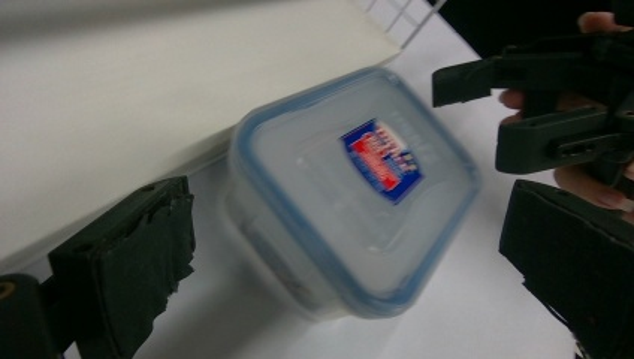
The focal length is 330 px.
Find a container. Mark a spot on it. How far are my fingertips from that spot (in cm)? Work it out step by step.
Where the fingertips would meet: pixel (344, 201), depth ≈ 11.4 cm
Container: pixel (355, 183), depth ≈ 13.0 cm
Ahead = object depth − fingertip depth = 13.0 − 11.4 = 1.6 cm
Right of the fingertips ≈ 0.6 cm
Down from the fingertips ≈ -0.6 cm
Distance = √(ahead² + right² + down²) = √(1.6² + 0.6² + (-0.6)²) = 1.8 cm
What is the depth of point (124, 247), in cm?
6.1
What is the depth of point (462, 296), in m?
0.200
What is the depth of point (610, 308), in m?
0.060
